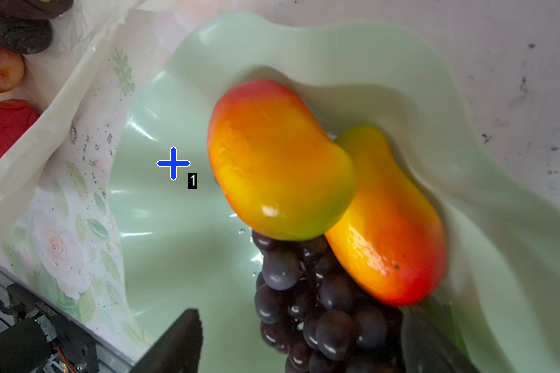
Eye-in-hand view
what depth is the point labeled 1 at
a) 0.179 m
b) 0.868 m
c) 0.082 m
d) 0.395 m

a

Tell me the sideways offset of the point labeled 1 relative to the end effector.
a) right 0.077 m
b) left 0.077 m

b

